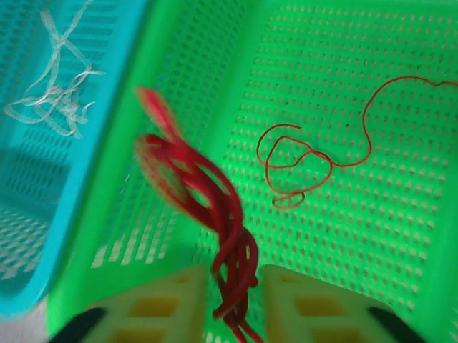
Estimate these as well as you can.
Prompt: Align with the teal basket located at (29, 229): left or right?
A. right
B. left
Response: B

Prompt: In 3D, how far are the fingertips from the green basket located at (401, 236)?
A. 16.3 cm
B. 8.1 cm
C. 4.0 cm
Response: A

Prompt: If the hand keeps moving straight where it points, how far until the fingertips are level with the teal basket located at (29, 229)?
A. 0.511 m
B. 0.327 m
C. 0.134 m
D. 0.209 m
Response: C

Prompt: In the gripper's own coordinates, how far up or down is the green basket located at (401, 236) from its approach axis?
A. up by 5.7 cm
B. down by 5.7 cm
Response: B

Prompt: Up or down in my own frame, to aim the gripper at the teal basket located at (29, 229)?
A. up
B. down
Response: B

